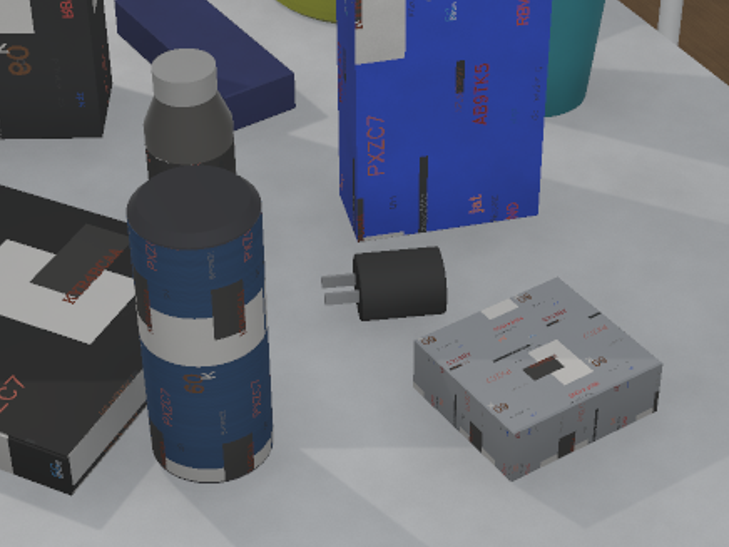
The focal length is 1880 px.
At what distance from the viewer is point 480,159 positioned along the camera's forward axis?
2.993 feet

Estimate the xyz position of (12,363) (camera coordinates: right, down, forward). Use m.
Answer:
(-0.156, 0.040, 0.823)

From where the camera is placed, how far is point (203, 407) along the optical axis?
76.3 centimetres

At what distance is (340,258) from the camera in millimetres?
917

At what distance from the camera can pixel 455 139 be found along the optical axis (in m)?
0.902

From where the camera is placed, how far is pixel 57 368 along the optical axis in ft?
2.692

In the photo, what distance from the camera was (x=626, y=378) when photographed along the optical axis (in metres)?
0.804

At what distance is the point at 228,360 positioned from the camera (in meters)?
0.751

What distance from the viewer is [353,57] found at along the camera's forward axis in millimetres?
865

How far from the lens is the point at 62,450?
78.0 cm
